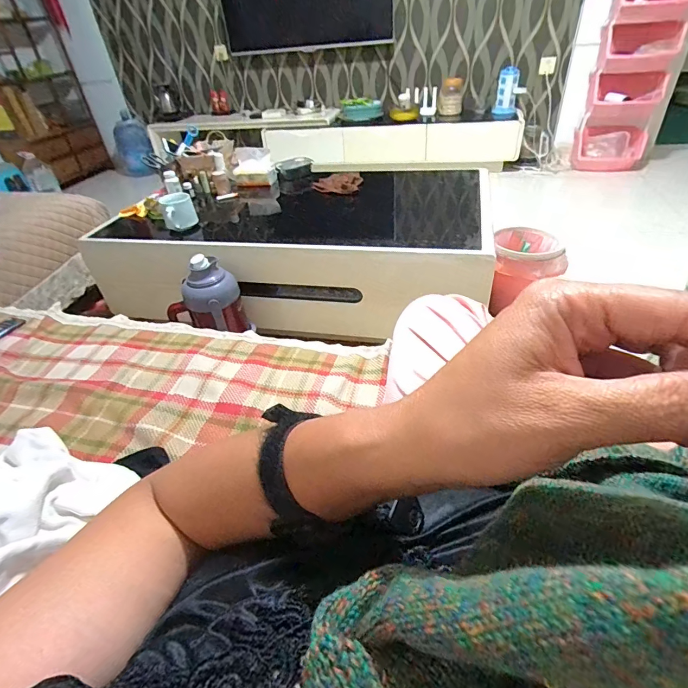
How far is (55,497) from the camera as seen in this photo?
0.41m

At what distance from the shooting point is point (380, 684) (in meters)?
0.14

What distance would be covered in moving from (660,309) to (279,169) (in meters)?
1.72

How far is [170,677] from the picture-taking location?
163mm

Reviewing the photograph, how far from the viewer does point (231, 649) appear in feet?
0.56

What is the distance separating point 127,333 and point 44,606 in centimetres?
70.7

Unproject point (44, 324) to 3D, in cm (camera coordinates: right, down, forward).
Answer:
(-62.7, -4.0, 85.3)

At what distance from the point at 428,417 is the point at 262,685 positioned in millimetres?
127

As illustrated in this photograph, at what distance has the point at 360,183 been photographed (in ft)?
5.01

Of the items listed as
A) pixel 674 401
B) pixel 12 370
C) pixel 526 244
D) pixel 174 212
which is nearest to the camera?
pixel 674 401

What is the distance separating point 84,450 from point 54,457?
143 millimetres

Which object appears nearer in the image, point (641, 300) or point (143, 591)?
point (641, 300)

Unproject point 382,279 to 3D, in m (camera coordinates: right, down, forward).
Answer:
(0.130, -0.216, 1.371)

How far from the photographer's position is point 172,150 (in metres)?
1.62

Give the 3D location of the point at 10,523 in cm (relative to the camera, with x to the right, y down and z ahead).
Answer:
(-29.4, 15.9, 36.0)

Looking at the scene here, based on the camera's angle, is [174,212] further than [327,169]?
No

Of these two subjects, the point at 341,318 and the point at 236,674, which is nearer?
the point at 236,674

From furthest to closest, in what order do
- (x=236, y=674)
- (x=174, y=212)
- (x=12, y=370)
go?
(x=174, y=212)
(x=12, y=370)
(x=236, y=674)

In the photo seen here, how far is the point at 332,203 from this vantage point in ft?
4.89

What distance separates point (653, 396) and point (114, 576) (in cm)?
25.7

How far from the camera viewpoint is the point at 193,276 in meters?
1.13

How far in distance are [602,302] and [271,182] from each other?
1661mm

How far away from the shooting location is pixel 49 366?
2.468 feet
